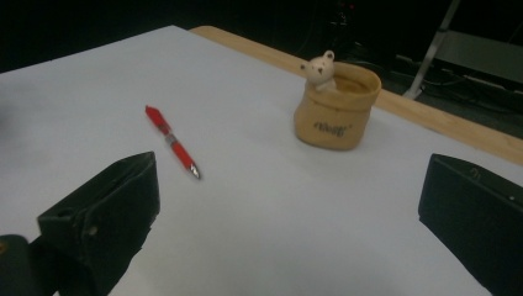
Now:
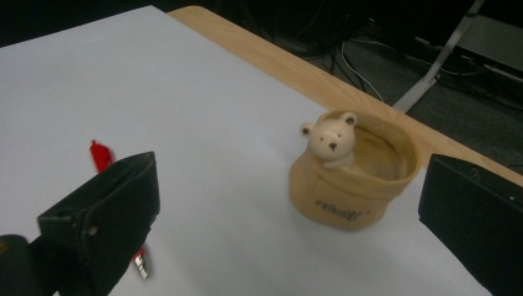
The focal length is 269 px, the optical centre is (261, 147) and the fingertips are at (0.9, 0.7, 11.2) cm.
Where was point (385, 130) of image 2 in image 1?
[357, 74]
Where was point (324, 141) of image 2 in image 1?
[314, 69]
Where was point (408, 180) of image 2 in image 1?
[376, 93]
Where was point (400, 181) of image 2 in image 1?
[370, 94]
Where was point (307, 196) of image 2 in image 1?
[307, 122]
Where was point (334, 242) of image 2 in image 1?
[331, 157]
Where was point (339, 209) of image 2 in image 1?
[330, 126]
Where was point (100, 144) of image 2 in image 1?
[151, 108]
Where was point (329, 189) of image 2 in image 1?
[322, 109]
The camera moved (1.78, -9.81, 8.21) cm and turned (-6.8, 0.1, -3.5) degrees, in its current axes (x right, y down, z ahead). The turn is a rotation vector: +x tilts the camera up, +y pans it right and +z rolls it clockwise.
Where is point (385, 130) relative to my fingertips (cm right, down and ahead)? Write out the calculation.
Match in image 1: (357, 74)
Lens distortion: small
Corrected for the turn = (357, 74) rotated by (6.8, -0.1, 3.5) degrees = (366, 45)
Shift in y = 45 - 130 = -85 px
Pixels from centre = 45 - 147 = -102 px
Depth = (focal length * move down - pixels from centre * move ahead) / shift = (269 * (-9.81) - (-102) * 8.21) / (-85) = (-2638.89 - (-837.42)) / (-85) = -1801.47 / (-85) = 21.2 cm
Right of the camera = (x - centre x) * depth / focal length = (385 - 261) * 21.2 / 269 = 9.8 cm
Down from the camera = (y - centre y) * depth / focal length = (130 - 147) * 21.2 / 269 = -1.3 cm
Offset = (right, down, depth) - fingertips = (9.8, -1.3, 21.2) - (0.9, 0.7, 11.2) = (8.9, -2.0, 10.0) cm
Between the fingers? no
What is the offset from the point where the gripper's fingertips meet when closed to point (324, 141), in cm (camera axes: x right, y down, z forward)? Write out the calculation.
Match in image 1: (314, 69)
Lens distortion: small
Corrected for the turn = (314, 69) rotated by (6.8, -0.1, 3.5) degrees = (322, 37)
Shift in y = 37 - 141 = -104 px
Pixels from centre = 37 - 147 = -110 px
Depth = (focal length * move down - pixels from centre * move ahead) / shift = (269 * (-9.81) - (-110) * 8.21) / (-104) = (-2638.89 - (-903.1)) / (-104) = -1735.79 / (-104) = 16.7 cm
Right of the camera = (x - centre x) * depth / focal length = (324 - 261) * 16.7 / 269 = 3.9 cm
Down from the camera = (y - centre y) * depth / focal length = (141 - 147) * 16.7 / 269 = -0.4 cm
Offset = (right, down, depth) - fingertips = (3.9, -0.4, 16.7) - (0.9, 0.7, 11.2) = (3.0, -1.1, 5.5) cm
Between the fingers? no
